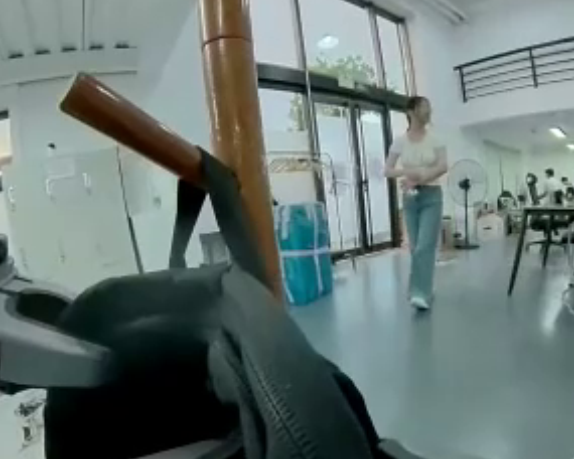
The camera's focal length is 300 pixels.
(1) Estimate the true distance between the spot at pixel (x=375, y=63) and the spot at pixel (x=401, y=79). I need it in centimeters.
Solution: The Euclidean distance from the spot at pixel (x=375, y=63) to the spot at pixel (x=401, y=79) measures 65.7 centimeters.
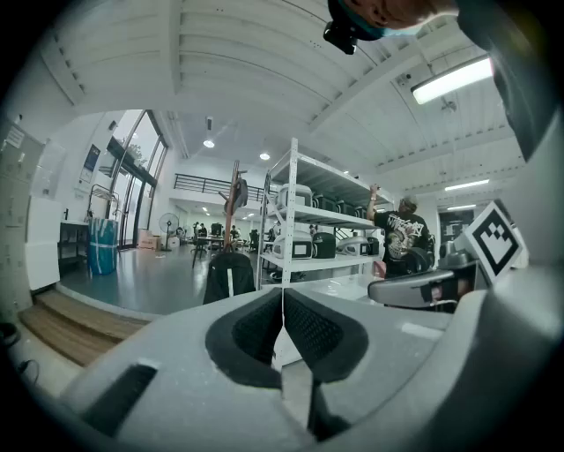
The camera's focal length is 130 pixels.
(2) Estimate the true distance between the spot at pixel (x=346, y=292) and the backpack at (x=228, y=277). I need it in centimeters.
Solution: The Euclidean distance from the spot at pixel (x=346, y=292) to the backpack at (x=228, y=277) measures 136.9 centimeters.
